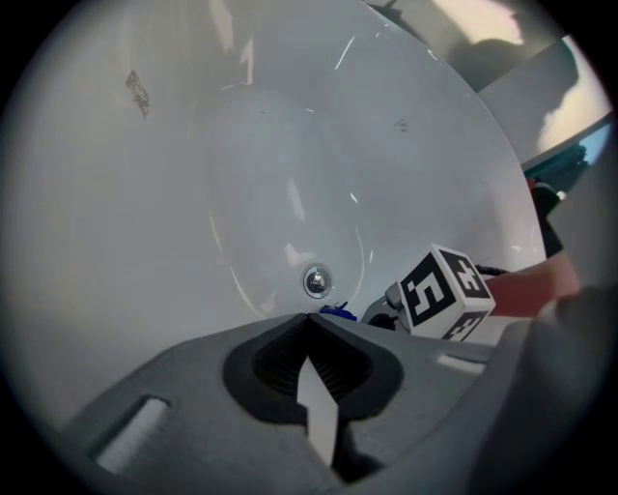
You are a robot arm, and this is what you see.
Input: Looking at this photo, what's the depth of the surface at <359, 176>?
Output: 38.5 cm, roughly.
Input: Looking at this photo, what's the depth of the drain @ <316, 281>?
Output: 32.2 cm, roughly.
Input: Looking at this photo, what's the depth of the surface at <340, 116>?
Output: 38.6 cm, roughly.
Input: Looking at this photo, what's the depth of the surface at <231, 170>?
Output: 29.9 cm, roughly.
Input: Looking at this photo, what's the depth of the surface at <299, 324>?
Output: 9.1 cm, roughly.
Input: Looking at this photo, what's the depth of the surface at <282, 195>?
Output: 33.4 cm, roughly.
